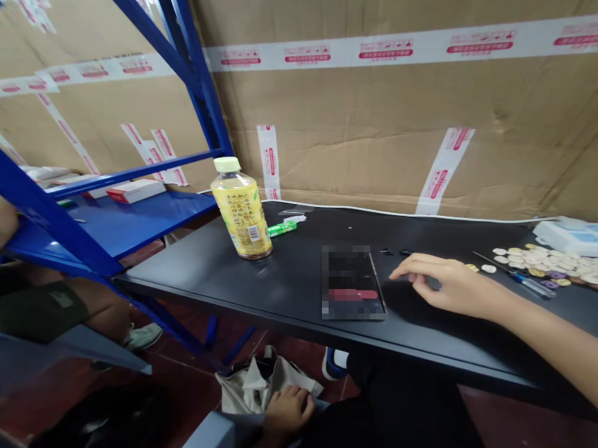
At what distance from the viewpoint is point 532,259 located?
345 mm

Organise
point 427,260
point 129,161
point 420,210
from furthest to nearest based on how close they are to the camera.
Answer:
point 129,161 → point 420,210 → point 427,260

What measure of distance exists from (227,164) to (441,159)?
1.349 feet

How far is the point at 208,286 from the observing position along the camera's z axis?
363 millimetres

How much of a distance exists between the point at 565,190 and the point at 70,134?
4.313 feet

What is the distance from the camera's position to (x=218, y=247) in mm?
473

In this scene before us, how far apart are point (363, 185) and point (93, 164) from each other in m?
0.920

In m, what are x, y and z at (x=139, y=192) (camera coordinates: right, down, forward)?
(-0.456, -0.118, 0.708)

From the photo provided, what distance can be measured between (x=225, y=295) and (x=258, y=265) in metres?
0.086

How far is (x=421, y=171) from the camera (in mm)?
489

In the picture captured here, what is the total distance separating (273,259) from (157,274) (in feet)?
0.642

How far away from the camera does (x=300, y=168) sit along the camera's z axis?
58.0 cm

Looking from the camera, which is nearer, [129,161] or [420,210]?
[420,210]

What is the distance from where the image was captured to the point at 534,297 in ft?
0.973

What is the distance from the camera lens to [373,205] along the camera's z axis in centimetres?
56.1

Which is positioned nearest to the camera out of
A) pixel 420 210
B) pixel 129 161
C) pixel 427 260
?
pixel 427 260

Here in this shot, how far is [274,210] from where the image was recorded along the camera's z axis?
66.8cm

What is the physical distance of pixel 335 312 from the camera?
11.30 inches

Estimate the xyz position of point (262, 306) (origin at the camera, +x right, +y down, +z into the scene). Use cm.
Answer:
(-4.8, 14.8, 30.9)

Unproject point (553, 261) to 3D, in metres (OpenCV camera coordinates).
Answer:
(0.398, 0.077, 0.343)

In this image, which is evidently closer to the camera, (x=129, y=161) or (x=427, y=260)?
(x=427, y=260)

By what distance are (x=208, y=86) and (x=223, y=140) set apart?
125mm

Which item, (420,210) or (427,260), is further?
(420,210)
